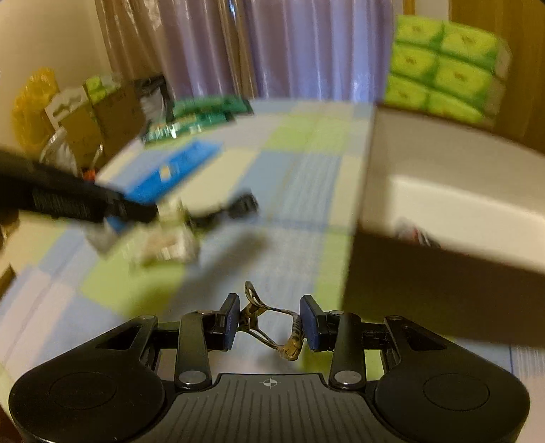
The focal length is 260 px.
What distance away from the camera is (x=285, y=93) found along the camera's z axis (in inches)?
56.75

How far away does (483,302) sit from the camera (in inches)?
5.44

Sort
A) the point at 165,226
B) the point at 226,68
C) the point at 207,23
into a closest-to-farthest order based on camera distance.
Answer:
the point at 165,226 < the point at 207,23 < the point at 226,68

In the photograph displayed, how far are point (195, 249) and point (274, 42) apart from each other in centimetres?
136.5

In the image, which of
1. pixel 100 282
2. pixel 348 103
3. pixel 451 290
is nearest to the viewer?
pixel 451 290

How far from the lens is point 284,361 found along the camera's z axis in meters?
0.200

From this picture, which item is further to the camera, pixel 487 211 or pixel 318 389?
pixel 487 211

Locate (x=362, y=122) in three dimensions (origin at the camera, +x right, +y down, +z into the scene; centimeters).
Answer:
(19.2, -21.3, 51.8)

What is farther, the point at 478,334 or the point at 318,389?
the point at 478,334

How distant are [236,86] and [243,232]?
1.370 meters

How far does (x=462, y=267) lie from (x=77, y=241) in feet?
1.577

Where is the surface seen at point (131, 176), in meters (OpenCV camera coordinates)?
(-0.271, -0.091, 0.458)

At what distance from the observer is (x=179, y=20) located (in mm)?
1143

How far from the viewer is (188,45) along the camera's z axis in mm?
1253

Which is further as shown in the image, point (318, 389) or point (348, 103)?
point (348, 103)

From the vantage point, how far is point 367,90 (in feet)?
4.144

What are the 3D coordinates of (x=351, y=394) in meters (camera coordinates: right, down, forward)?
(0.018, 0.039, 0.049)

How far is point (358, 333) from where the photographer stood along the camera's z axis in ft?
0.257

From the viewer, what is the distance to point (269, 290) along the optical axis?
0.256 m

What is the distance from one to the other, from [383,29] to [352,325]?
1469mm

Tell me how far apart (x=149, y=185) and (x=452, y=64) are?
1.838 ft

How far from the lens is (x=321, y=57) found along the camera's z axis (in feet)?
3.968

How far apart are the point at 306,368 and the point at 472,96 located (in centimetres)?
52.6
